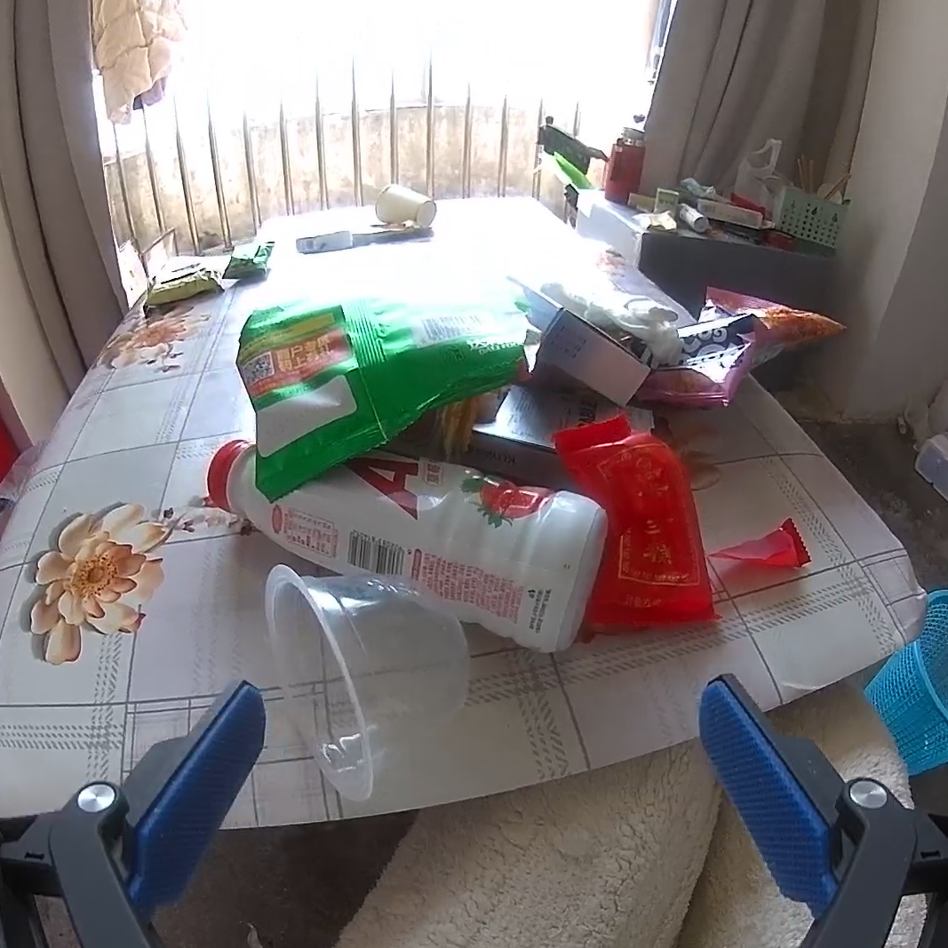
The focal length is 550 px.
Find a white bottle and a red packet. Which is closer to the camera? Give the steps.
White bottle: at (446, 538), depth ≈ 21.0 cm
Red packet: at (646, 529), depth ≈ 25.1 cm
Compare the depths: 21.0 < 25.1
Closer to the camera: white bottle
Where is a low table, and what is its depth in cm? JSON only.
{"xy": [64, 716], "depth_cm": 19.6}
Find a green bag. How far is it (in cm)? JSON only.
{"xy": [357, 370], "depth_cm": 22.7}
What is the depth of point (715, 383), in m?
0.306
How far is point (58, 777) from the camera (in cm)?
17.5
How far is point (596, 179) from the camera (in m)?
1.373
